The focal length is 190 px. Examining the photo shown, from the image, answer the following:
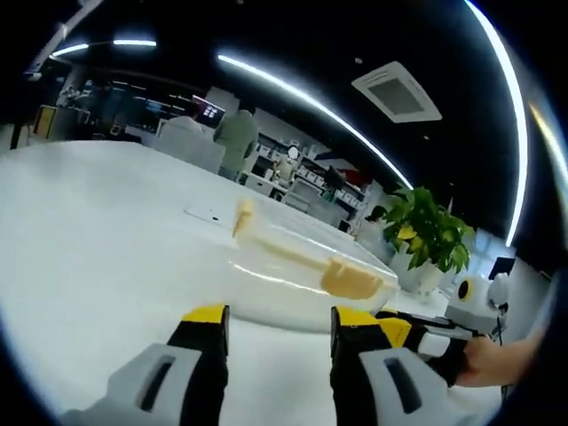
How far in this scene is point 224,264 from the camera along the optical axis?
192 mm

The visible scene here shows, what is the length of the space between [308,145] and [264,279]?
20.207 ft

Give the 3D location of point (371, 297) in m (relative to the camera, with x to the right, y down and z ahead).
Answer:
(0.088, 0.075, 0.155)

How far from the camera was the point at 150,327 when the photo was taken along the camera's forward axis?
79mm

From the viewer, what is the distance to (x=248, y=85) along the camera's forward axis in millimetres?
4098

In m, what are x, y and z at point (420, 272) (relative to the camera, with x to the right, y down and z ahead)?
(0.422, 0.160, 0.436)

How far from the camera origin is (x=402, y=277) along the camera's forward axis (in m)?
0.485

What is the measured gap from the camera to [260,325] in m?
0.133

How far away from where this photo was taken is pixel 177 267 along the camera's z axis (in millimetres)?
146

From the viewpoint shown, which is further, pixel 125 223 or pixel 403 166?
pixel 403 166

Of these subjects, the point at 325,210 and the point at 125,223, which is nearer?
the point at 125,223

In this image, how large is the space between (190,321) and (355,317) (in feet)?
0.298

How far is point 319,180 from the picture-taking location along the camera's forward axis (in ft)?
19.297

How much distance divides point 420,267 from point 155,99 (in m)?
5.833

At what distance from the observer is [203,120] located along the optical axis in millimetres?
2601

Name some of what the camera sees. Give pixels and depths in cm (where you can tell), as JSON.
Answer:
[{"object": "leafy plant", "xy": [430, 231], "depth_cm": 41.5}, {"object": "clear plastic container", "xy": [293, 266]}, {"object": "white table", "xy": [98, 248]}]

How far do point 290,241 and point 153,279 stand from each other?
4.39 inches

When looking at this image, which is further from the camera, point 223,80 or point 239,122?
point 223,80
